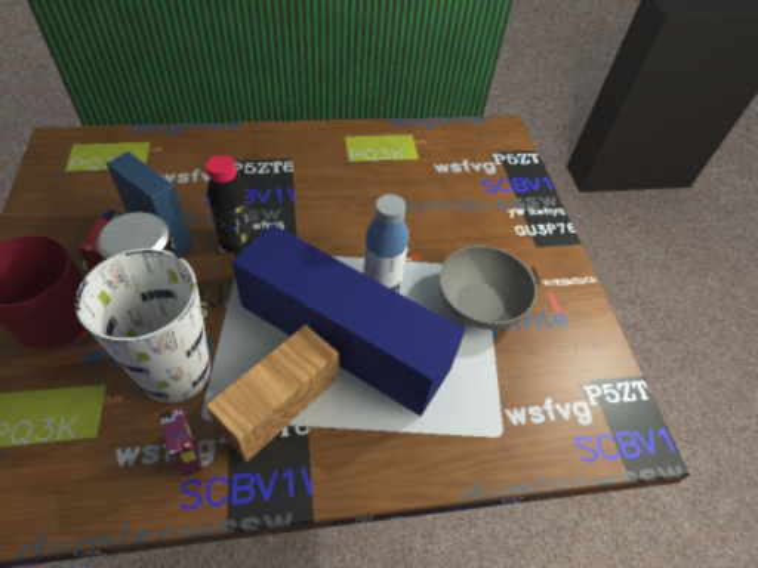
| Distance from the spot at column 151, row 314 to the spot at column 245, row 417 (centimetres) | 15.2 cm |
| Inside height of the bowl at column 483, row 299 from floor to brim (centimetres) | 3.9 cm |
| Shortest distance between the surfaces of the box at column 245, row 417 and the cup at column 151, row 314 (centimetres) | 4.0 cm |
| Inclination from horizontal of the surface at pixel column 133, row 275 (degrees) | 85° |
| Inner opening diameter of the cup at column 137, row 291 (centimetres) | 9.2 cm |
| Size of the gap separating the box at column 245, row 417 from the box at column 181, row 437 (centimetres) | 2.0 cm |
